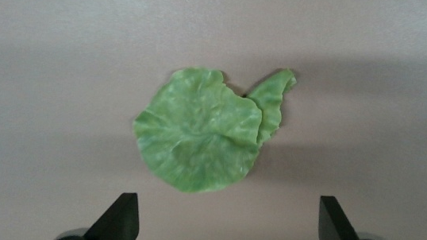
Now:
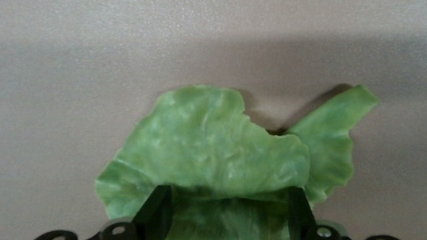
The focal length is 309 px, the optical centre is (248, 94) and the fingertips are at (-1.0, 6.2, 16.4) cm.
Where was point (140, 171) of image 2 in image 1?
[160, 117]
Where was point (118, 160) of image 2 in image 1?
[147, 110]
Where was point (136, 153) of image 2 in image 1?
[158, 106]
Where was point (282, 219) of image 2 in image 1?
[243, 148]
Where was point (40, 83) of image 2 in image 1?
[101, 62]
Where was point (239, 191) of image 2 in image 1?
[218, 130]
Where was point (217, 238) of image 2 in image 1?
[203, 159]
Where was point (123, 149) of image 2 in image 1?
[150, 104]
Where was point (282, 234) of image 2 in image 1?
[243, 157]
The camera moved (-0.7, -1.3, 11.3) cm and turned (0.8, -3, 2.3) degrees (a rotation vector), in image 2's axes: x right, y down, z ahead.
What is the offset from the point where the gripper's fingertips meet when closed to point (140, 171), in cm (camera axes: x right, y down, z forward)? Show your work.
Same point in image 1: (160, 117)
Lens distortion: small
With the camera's turn undone = (160, 117) rotated by (-0.8, 3, -2.3) degrees = (178, 124)
Parallax in y = 124 - 171 = -47 px
Pixels from centre = 124 - 94 = 30 px
Depth = (focal length · move down - pixels from centre · move ahead) / parallax = (309 · (-1.3) - 30 · 11.3) / (-47) = (-401.7 - 339) / (-47) = -740.7 / (-47) = 15.8 cm
Right of the camera = (x - centre x) · depth / focal length = (140 - 248) · 15.8 / 309 = -5.5 cm
Down from the camera = (y - centre y) · depth / focal length = (171 - 94) · 15.8 / 309 = 3.9 cm
Offset = (right, down, depth) - fingertips = (-5.5, 3.9, 15.8) - (-1.0, 6.2, 16.4) = (-4.5, -2.3, -0.6) cm
Would the fingertips close on that exact spot? no
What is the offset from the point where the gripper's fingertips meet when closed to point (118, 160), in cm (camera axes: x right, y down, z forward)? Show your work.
Same point in image 1: (147, 110)
Lens distortion: small
With the camera's turn undone = (147, 110) rotated by (-0.8, 3, -2.3) degrees = (165, 118)
Parallax in x = 165 - 118 = 47 px
Pixels from centre = 165 - 248 = -83 px
Depth = (focal length · move right - pixels from centre · move ahead) / parallax = (309 · (-0.7) - (-83) · 11.3) / 47 = (-216.3 - (-937.9)) / 47 = 721.6 / 47 = 15.4 cm
Right of the camera = (x - centre x) · depth / focal length = (118 - 248) · 15.4 / 309 = -6.5 cm
Down from the camera = (y - centre y) · depth / focal length = (160 - 94) · 15.4 / 309 = 3.3 cm
Offset = (right, down, depth) - fingertips = (-6.5, 3.3, 15.4) - (-1.0, 6.2, 16.4) = (-5.5, -2.9, -1.0) cm
Would the fingertips close on that exact spot? no
